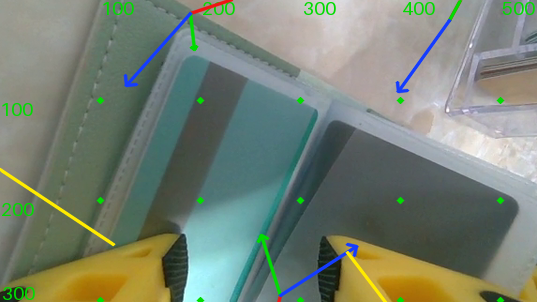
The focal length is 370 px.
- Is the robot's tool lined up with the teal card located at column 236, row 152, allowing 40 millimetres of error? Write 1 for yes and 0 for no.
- 1
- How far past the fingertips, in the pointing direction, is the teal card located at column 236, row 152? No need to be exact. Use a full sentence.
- The approach depth from the fingertips to the teal card located at column 236, row 152 is about 16 millimetres.
